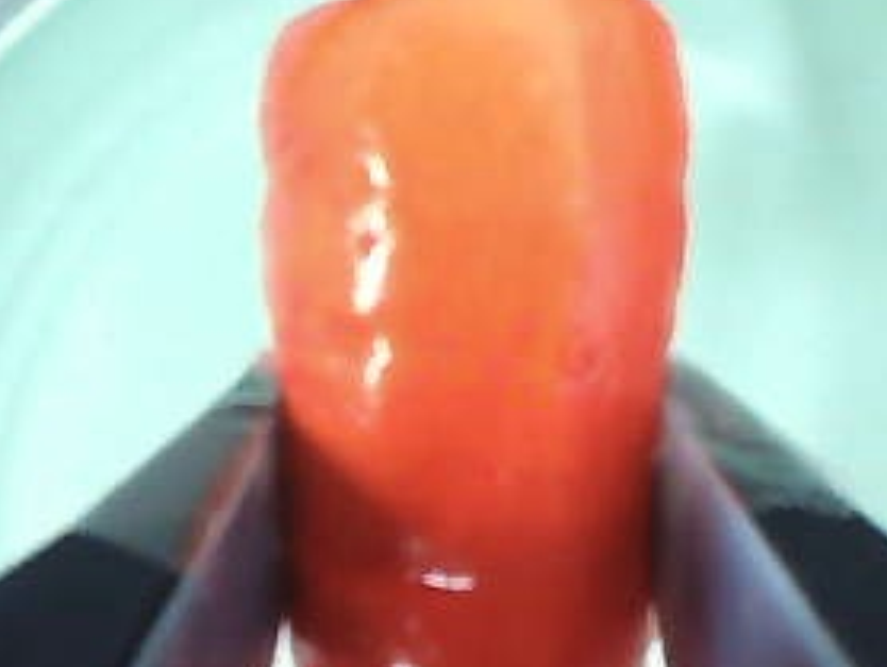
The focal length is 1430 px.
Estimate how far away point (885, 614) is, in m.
0.09
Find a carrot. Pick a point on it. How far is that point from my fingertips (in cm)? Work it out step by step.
Where the fingertips would meet: at (470, 400), depth ≈ 13.4 cm
Carrot: at (470, 119), depth ≈ 11.1 cm
Forward = object depth - fingertip depth = 11.1 - 13.4 = -2.3 cm
Right of the fingertips ≈ 0.0 cm
Down from the fingertips ≈ -2.6 cm
Straight-line distance = sqrt(forward^2 + right^2 + down^2) = sqrt((-2.3)^2 + 0.0^2 + (-2.6)^2) = 3.5 cm
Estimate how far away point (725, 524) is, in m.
0.10
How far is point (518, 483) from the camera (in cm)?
11.1
